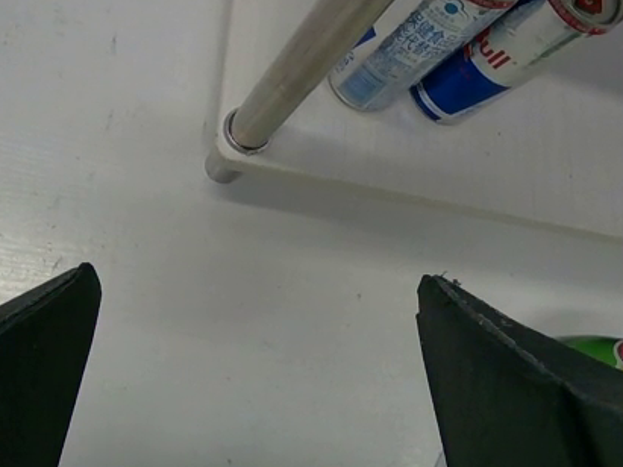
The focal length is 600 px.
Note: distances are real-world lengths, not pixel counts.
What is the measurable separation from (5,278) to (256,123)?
177mm

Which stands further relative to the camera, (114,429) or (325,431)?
(325,431)

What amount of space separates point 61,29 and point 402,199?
256 millimetres

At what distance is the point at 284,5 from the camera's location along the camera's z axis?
38.2 cm

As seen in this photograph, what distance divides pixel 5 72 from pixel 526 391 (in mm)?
382

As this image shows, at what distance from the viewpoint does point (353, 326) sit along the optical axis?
425 millimetres

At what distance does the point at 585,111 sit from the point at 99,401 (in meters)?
0.409

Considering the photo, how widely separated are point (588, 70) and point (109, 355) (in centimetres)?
41.8

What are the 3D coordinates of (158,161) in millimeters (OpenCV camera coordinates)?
(-103, -49, 394)

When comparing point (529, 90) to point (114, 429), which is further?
point (529, 90)

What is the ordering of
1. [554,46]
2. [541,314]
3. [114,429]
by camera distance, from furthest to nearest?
[541,314]
[114,429]
[554,46]

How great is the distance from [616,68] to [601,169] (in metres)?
0.096

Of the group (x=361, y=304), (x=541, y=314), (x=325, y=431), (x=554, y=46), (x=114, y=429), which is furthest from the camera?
(x=541, y=314)

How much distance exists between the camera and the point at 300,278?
41.6 cm

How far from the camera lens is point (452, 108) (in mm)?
386

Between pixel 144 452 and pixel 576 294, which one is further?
pixel 576 294

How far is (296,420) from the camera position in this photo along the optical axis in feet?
1.296

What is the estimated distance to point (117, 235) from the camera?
1.226 ft

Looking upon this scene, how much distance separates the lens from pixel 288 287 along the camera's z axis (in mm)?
412

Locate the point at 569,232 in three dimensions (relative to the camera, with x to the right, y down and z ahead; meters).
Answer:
(0.189, -0.001, 0.445)

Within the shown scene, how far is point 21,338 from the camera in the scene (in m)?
0.105

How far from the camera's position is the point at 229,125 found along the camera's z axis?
1.140 ft

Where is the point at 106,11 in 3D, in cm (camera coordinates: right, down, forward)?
(-14.3, -15.5, 40.1)
